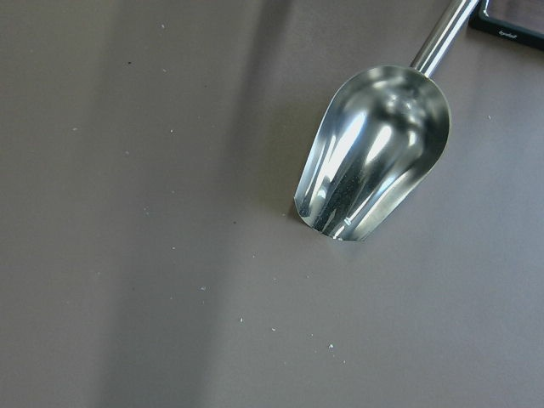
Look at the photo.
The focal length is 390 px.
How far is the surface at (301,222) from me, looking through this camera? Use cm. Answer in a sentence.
I'd say 34.5 centimetres.

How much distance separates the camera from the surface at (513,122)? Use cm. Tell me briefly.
About 35.0 centimetres.

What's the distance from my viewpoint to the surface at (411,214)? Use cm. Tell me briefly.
Maybe 34.7 centimetres.

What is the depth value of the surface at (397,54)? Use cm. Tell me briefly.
35.0 centimetres.

